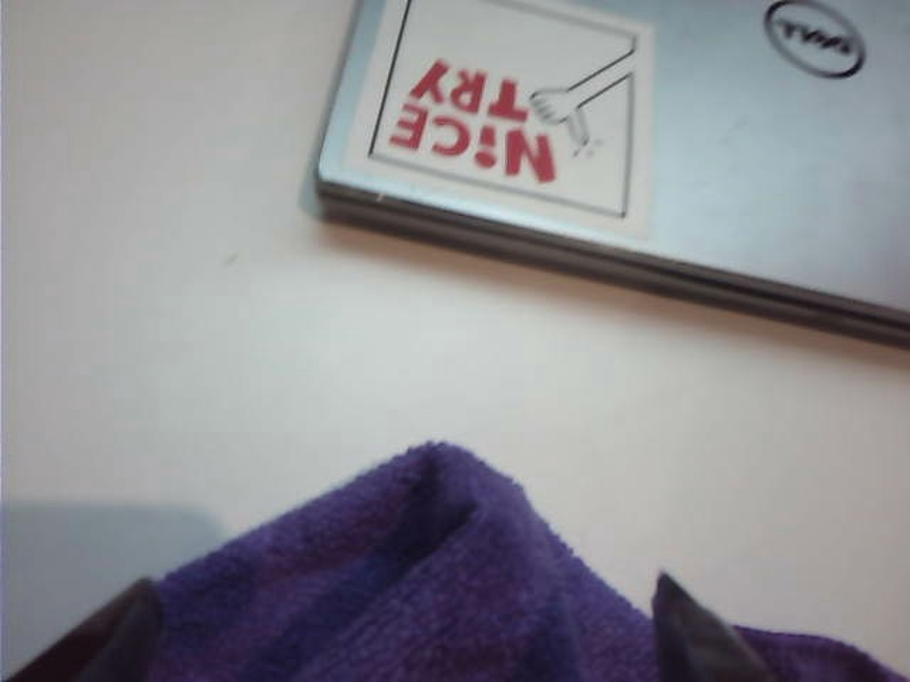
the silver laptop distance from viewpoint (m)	0.211
